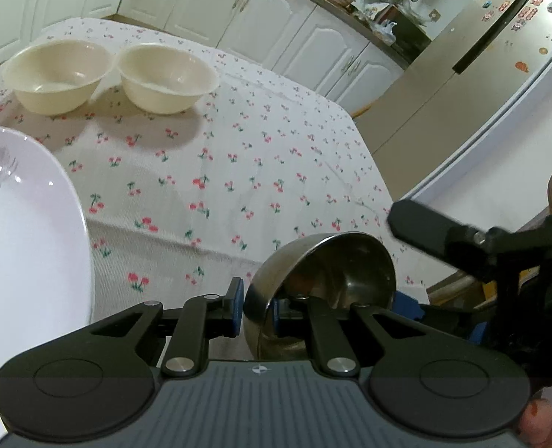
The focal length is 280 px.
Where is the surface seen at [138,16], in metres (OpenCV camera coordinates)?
(-0.839, -1.293, 1.199)

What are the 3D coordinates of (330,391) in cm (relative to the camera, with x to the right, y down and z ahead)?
(1.2, 3.7, 5.3)

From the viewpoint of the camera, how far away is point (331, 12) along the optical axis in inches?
45.23

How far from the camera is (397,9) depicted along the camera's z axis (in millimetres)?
1151

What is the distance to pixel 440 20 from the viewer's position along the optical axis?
131.5 centimetres

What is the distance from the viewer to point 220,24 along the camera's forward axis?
4.260ft

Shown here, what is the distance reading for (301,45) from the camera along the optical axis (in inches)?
52.08

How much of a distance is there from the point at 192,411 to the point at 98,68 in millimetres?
237

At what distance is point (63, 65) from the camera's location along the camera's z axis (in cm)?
15.4

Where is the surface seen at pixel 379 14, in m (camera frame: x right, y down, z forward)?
(0.620, -1.224, 1.202)

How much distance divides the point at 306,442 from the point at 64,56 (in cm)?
28.1

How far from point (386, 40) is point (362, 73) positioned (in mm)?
256

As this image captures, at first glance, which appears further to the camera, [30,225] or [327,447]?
[30,225]

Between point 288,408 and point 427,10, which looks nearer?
point 288,408

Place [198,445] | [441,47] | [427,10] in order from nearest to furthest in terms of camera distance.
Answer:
[198,445]
[441,47]
[427,10]

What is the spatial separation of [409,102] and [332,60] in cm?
63.3

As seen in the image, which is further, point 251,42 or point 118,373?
point 251,42

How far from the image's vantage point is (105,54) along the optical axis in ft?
0.546

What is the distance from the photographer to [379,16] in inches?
47.29

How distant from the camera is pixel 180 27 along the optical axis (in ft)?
4.311

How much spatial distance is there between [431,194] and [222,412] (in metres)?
0.620

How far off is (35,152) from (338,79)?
1.624 metres

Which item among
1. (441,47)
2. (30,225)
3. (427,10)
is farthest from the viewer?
(427,10)
